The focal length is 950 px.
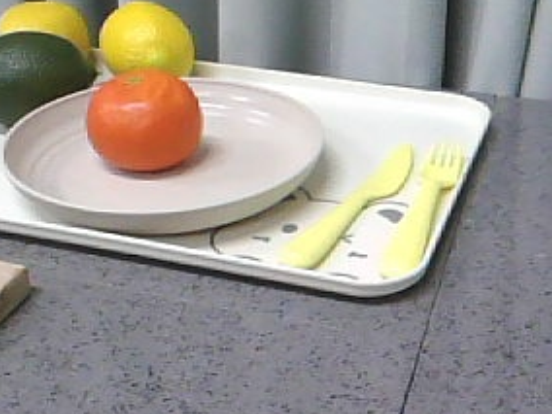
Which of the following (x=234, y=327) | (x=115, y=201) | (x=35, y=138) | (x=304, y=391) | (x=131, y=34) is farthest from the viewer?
(x=131, y=34)

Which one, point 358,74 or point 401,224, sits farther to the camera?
point 358,74

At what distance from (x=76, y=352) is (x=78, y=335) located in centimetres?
1.4

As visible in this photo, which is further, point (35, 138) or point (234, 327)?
point (35, 138)

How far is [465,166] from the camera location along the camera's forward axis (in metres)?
0.604

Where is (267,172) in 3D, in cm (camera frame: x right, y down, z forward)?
(-0.6, -2.3, 62.4)

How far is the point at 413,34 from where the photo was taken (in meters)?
0.740

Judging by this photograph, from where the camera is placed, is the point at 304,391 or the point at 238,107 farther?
the point at 238,107

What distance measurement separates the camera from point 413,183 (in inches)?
23.60

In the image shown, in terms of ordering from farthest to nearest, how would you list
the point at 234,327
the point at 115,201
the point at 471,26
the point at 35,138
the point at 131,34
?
the point at 471,26 > the point at 131,34 > the point at 35,138 > the point at 115,201 > the point at 234,327

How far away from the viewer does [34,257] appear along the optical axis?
1.781ft

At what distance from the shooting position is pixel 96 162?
2.091 feet

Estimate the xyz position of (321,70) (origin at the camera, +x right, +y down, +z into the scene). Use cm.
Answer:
(3.9, -11.4, 81.1)

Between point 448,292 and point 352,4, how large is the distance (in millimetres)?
331

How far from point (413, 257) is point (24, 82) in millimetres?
297

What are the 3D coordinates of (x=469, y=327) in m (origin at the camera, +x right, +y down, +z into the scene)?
(0.097, 0.061, 0.475)

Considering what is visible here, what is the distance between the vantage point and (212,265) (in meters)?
0.519

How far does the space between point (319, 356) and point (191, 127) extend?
0.205 metres

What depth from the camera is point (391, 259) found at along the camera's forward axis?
51.6 centimetres

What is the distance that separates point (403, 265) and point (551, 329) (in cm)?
8.4

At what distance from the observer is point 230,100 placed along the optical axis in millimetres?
711

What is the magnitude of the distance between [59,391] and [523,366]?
21.6cm

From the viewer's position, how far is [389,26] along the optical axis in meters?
0.748
